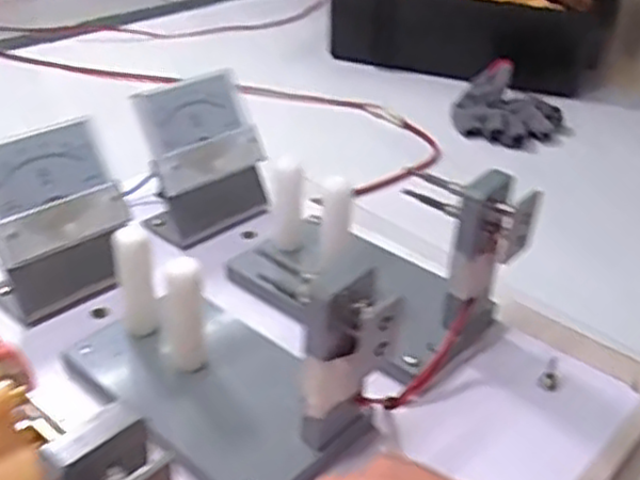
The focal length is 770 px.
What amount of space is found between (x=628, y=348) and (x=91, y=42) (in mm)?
670

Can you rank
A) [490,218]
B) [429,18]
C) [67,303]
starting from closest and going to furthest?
1. [490,218]
2. [67,303]
3. [429,18]

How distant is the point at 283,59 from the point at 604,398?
25.15 inches

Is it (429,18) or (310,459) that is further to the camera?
(429,18)

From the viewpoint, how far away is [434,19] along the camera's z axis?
81.8 centimetres

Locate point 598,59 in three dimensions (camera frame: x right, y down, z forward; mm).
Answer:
(303, -197, 836)

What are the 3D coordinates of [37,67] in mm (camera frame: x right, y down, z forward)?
(-287, -175, 783)

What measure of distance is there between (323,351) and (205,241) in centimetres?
17.0

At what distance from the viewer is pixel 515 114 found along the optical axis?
0.736 m

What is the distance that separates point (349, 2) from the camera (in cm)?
84.7

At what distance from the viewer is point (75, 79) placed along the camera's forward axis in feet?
2.504

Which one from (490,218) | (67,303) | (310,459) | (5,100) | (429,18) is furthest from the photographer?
(429,18)

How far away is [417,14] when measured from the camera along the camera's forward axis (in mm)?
822

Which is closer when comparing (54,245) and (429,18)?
(54,245)

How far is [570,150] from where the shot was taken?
716mm

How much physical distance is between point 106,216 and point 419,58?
22.05 inches

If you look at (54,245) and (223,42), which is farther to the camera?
(223,42)

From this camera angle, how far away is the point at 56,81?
75.8 cm

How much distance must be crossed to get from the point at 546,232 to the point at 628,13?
3.145 feet

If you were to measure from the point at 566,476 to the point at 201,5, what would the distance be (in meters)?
0.860

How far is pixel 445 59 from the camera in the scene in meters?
0.842

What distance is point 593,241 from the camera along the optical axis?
0.584m

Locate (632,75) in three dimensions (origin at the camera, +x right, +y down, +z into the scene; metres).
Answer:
(0.367, -0.194, 0.905)
